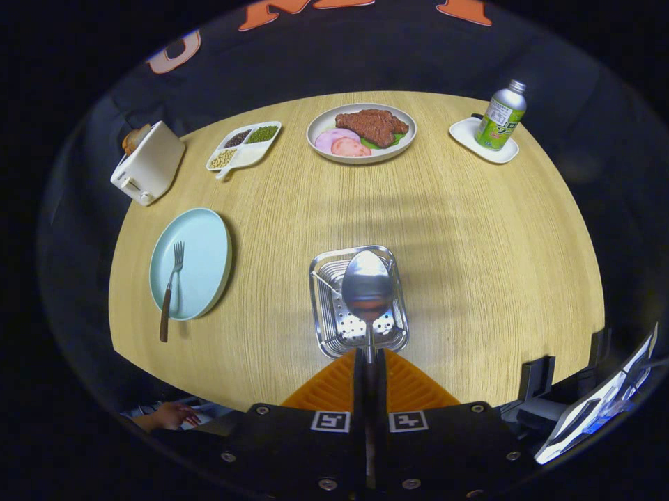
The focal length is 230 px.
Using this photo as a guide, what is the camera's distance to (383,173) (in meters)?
0.34

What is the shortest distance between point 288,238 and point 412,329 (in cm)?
22.2

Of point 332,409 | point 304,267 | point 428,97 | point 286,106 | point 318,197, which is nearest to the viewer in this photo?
point 332,409

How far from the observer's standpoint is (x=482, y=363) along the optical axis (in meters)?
0.22

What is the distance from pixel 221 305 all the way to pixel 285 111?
0.54 meters

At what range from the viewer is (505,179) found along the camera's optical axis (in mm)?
308

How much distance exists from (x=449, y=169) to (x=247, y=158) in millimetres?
381

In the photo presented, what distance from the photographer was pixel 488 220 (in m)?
0.29

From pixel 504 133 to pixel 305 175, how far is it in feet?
1.23

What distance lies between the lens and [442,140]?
0.36 meters

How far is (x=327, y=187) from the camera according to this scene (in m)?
0.35

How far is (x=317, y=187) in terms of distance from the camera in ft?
1.16

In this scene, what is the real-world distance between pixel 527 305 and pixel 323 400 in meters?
0.32

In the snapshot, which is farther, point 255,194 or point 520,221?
point 255,194

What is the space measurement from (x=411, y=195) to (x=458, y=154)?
15.4 cm

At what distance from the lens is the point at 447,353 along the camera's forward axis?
235mm

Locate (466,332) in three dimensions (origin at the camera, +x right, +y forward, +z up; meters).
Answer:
(0.166, 0.240, -0.122)

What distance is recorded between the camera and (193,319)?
0.32 m

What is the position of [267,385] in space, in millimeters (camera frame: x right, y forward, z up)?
(-105, 259, -215)

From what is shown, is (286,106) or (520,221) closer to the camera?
(520,221)

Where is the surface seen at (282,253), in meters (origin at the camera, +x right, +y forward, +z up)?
(-0.075, 0.321, -0.005)

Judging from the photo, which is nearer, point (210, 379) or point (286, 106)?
point (210, 379)

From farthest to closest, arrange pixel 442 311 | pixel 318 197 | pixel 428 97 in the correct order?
1. pixel 428 97
2. pixel 318 197
3. pixel 442 311
